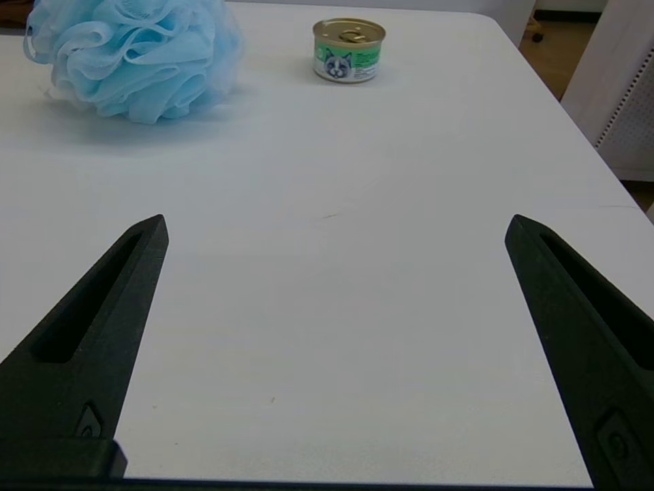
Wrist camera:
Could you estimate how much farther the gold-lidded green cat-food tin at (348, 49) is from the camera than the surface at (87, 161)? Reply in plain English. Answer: I'd say 102 mm.
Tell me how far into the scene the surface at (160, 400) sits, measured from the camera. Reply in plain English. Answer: 217 mm or so.
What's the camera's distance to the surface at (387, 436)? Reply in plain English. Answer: Roughly 216 mm from the viewpoint.
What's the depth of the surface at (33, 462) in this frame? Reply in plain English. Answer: The camera is 57 mm from the surface at (33, 462).
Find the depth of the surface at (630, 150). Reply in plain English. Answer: Its depth is about 1511 mm.
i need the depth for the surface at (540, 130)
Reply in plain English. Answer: 443 mm.
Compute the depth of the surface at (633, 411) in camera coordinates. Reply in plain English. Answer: Close to 80 mm.
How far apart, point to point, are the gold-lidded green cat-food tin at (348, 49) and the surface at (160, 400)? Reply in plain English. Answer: I get 377 mm.
